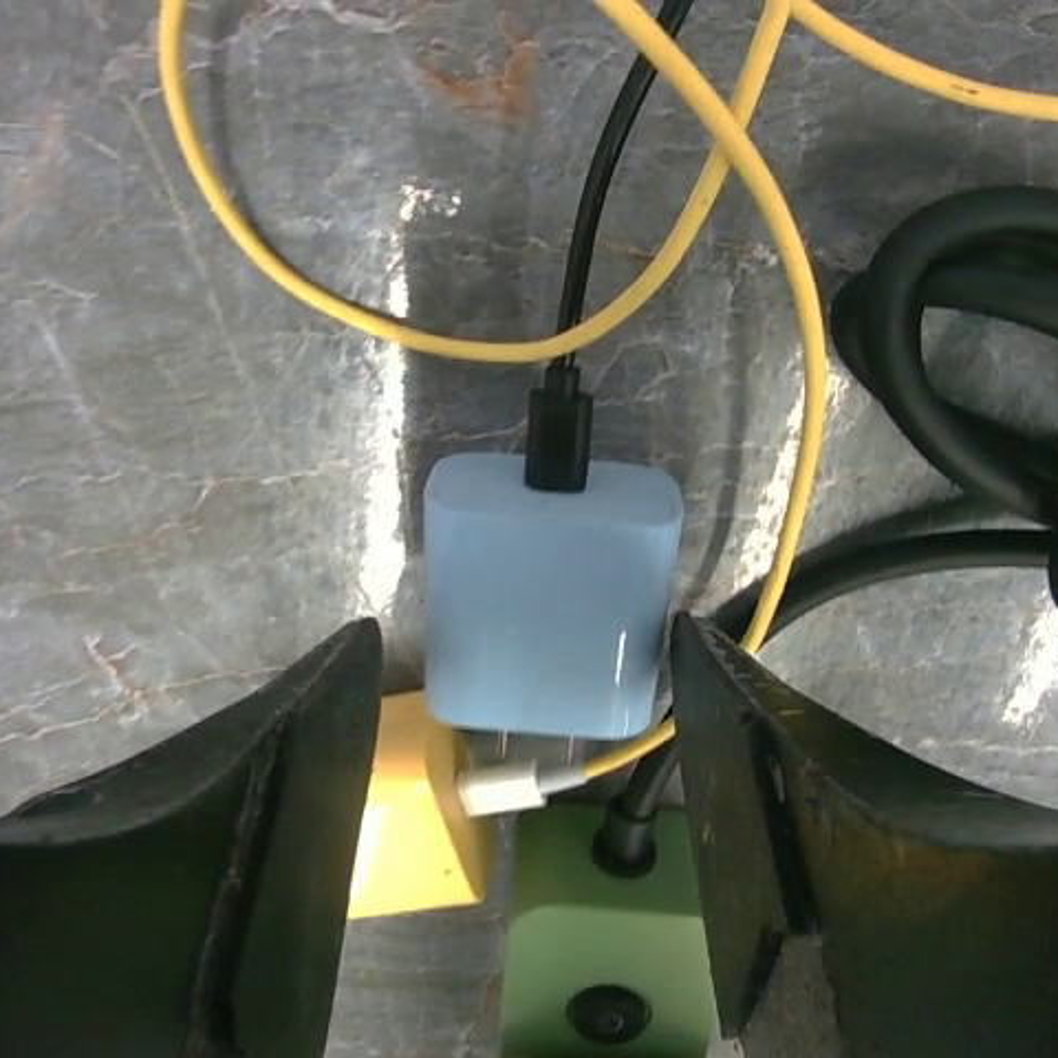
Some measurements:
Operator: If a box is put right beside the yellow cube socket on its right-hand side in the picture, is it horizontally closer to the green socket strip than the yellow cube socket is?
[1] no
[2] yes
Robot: 2
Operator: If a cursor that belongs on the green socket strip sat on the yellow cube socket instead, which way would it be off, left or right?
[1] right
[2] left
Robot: 2
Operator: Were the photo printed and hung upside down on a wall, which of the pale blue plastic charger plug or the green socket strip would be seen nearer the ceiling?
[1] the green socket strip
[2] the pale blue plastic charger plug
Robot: 1
